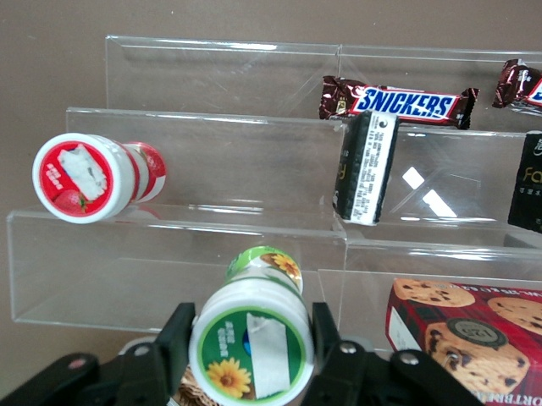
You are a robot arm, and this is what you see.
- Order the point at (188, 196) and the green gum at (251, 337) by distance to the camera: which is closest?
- Pretty sure it's the green gum at (251, 337).
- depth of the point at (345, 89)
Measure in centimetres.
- 31 cm, roughly.
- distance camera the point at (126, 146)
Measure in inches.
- Its depth is about 9 in.
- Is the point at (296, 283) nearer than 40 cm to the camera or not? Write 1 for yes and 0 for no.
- 1
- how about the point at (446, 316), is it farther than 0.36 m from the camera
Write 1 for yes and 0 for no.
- 0
